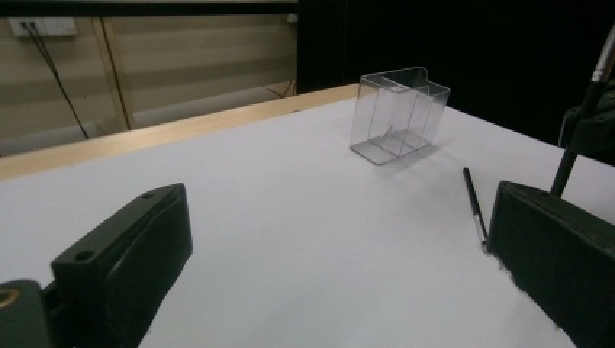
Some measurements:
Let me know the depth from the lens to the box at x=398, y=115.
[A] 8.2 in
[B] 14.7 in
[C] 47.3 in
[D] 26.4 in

[B]

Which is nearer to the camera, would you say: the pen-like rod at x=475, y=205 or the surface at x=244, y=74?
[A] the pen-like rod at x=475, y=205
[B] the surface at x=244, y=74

[A]

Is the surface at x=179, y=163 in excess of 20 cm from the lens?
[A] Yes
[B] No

[A]

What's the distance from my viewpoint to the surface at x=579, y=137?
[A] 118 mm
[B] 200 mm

[B]

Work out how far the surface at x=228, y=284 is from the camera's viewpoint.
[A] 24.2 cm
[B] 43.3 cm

[A]

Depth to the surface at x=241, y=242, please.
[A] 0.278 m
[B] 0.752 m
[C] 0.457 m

[A]

